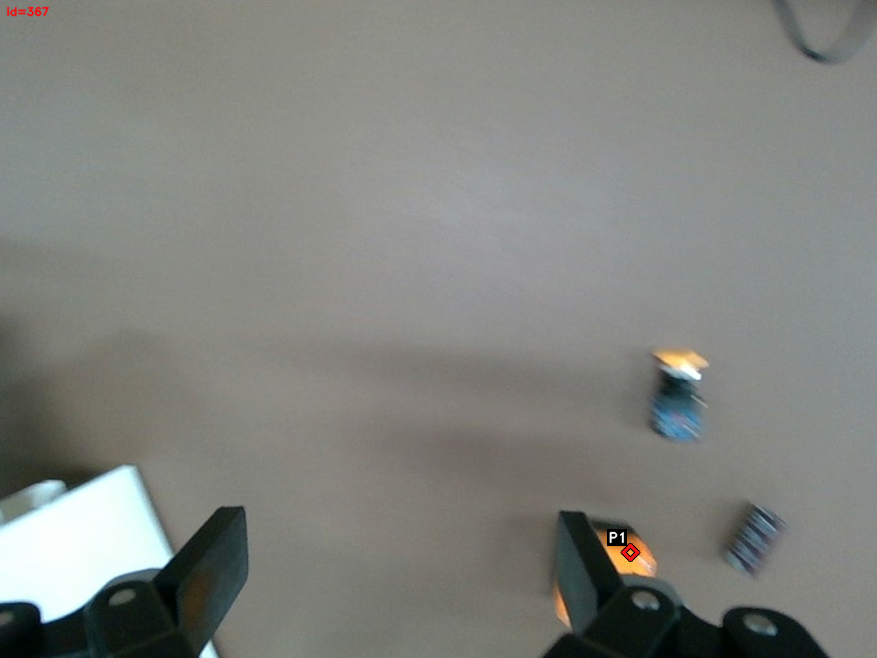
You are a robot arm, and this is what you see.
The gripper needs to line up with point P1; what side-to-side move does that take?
184 mm to the right

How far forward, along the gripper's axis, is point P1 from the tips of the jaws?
294 mm

